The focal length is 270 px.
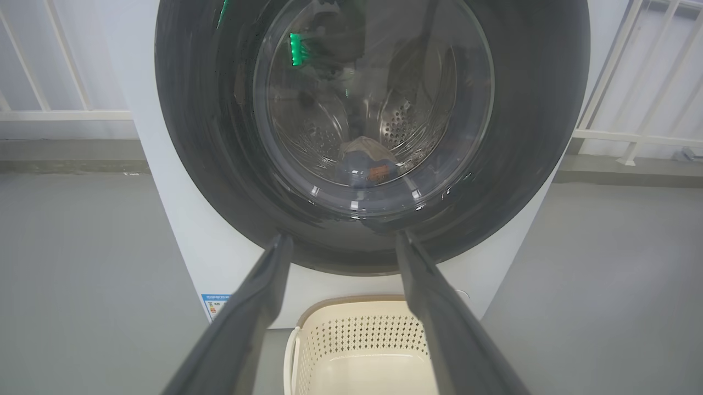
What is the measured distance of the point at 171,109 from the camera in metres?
0.282

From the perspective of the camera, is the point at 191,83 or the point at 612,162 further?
the point at 612,162

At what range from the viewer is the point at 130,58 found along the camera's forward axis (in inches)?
11.23

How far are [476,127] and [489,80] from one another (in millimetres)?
57

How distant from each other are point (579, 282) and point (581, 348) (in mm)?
246

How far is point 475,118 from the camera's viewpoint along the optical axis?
1.123 ft

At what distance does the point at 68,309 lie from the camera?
58.8cm

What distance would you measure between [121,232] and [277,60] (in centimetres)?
87.3

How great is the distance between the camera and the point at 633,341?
59.0cm

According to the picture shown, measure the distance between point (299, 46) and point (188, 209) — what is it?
276 mm

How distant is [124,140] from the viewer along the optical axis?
3.942 ft

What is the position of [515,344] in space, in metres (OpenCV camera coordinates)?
(0.356, 0.293, 0.581)

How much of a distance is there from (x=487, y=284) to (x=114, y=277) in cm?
91.1

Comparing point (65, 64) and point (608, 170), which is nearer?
point (65, 64)

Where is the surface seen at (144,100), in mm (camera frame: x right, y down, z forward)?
(-251, -135, 309)

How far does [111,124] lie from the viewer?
115.4 cm

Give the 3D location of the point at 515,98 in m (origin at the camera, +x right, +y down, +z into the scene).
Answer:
(0.192, -0.136, 0.313)

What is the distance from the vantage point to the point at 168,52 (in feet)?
0.827

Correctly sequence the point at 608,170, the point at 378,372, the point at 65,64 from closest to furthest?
the point at 378,372 → the point at 65,64 → the point at 608,170

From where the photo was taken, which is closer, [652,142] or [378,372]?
[378,372]

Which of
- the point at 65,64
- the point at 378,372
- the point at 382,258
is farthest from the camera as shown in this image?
the point at 65,64

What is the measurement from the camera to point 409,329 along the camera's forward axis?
21.16 inches

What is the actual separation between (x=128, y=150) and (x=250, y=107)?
1183mm
